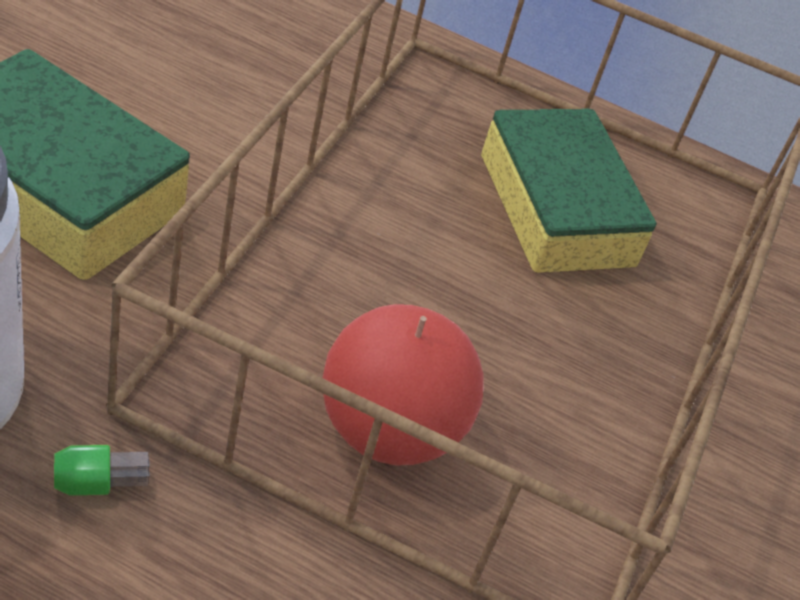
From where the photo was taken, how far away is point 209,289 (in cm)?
57.0

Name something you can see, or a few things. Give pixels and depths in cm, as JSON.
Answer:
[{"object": "plug", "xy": [98, 470], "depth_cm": 48.3}]

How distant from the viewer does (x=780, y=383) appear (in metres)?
0.609

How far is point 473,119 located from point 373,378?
0.257 m

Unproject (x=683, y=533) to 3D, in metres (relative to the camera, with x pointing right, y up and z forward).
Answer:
(0.121, -0.099, 0.535)

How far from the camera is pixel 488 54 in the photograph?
75.1 centimetres

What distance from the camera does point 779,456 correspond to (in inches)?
22.68

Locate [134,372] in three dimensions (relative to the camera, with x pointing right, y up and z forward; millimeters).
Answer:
(-112, -31, 530)

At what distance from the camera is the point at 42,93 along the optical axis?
0.590 m

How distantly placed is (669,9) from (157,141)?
1.937 metres

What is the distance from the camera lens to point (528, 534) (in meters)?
0.519

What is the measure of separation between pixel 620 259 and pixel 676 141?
10.9cm

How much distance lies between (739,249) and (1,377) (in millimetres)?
384

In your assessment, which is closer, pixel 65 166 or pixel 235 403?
pixel 235 403

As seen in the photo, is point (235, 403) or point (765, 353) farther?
point (765, 353)

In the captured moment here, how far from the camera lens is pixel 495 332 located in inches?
23.41

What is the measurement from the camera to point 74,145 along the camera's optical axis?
0.570 m

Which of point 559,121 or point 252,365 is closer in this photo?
point 252,365
